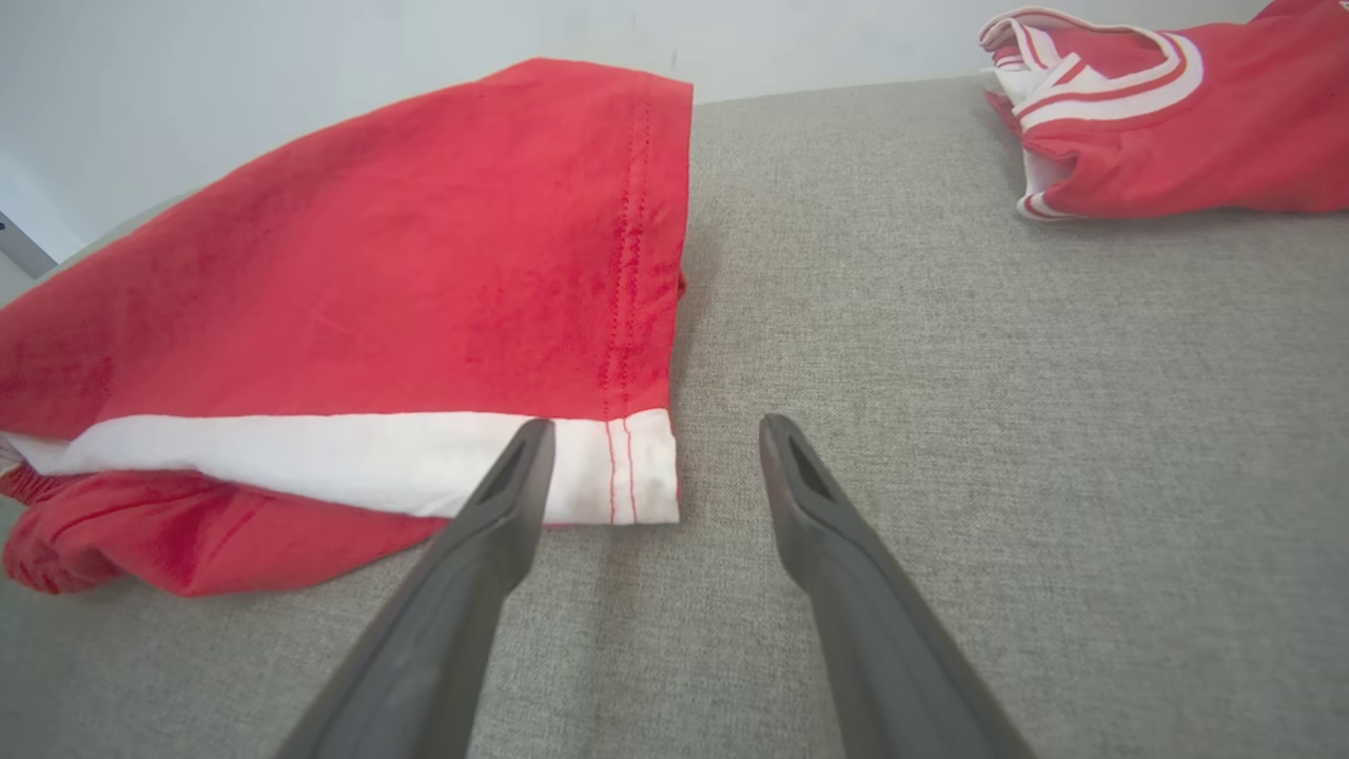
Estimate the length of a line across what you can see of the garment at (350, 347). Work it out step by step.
Real span ≈ 14.5 cm
Endpoints: (314, 134), (386, 552)
Span in the image = √((386 - 314)² + (552 - 134)²) = 424 px
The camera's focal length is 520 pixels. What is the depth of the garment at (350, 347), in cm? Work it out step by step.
Depth = focal length × real span / span in the image = 520 × 14.5 / 424 = 17.8 cm
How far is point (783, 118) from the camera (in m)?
0.315
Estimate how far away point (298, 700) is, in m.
0.133
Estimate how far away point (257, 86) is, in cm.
60.7
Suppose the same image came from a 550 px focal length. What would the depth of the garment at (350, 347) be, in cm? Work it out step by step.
Depth = focal length × real span / span in the image = 550 × 14.5 / 424 = 18.8 cm
